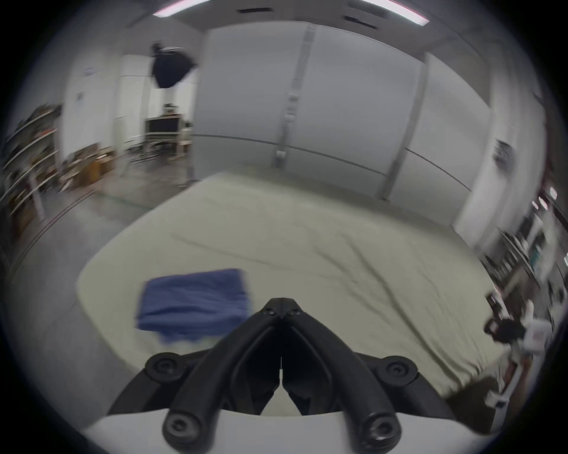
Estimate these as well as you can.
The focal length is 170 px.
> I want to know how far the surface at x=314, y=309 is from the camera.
33.4 centimeters
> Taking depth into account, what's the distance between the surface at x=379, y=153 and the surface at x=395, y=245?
101.1 centimeters
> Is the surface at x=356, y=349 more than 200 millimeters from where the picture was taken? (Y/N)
Y
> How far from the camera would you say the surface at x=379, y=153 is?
121.0 centimeters
